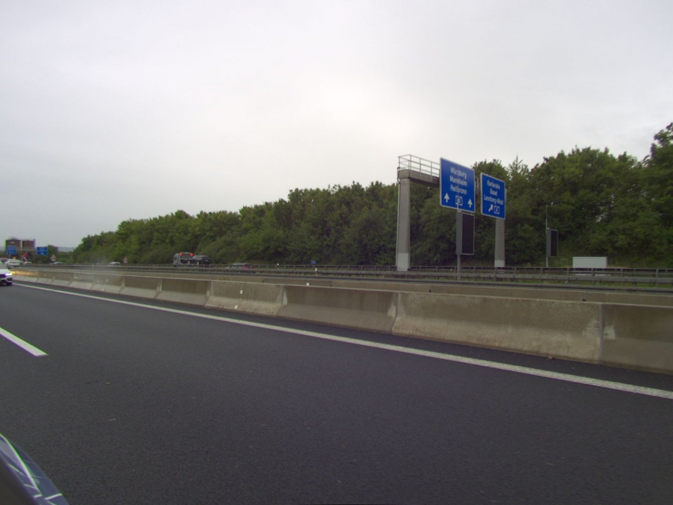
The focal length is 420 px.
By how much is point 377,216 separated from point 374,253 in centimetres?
496

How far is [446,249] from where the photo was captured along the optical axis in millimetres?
47102

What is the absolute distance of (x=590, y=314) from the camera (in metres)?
5.77

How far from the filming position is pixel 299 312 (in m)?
9.94

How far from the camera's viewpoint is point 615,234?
38.5m

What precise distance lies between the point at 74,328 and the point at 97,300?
7.76 m

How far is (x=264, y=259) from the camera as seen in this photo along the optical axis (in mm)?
71799

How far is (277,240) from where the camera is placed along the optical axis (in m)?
69.1

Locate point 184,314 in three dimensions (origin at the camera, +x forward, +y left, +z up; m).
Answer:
(11.66, 4.15, -1.65)

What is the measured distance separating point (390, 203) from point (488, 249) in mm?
18440

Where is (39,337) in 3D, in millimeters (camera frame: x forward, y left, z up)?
(8423, 5792, -1607)

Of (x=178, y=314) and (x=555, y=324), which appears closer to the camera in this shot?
(x=555, y=324)

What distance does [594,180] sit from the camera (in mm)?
40254

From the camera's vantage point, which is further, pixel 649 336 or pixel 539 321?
pixel 539 321

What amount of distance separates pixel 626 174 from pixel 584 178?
3.82 m

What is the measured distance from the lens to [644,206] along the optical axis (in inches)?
1446

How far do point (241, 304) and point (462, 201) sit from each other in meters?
25.1

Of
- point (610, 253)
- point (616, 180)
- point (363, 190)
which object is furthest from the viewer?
point (363, 190)

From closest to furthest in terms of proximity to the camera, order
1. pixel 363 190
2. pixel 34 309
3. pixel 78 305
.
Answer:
1. pixel 34 309
2. pixel 78 305
3. pixel 363 190

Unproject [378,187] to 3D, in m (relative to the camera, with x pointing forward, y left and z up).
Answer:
(63.62, -6.47, 9.57)

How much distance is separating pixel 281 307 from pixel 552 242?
111 feet

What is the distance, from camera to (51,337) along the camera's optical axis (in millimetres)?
8406

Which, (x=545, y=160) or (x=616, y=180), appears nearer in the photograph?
(x=616, y=180)
